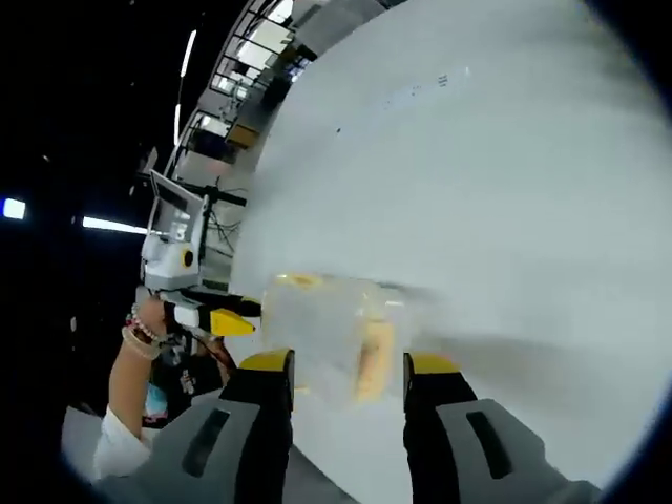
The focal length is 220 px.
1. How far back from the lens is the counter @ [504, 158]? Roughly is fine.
Approximately 15 cm
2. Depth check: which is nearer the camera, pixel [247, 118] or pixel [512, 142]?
Pixel [512, 142]
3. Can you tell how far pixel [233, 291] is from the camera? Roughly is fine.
Approximately 65 cm
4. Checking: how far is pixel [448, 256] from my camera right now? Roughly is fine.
Approximately 19 cm
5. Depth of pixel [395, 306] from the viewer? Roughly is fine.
Approximately 22 cm
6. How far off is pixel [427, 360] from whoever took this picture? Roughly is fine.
Approximately 9 cm
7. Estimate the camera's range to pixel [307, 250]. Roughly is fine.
Approximately 36 cm
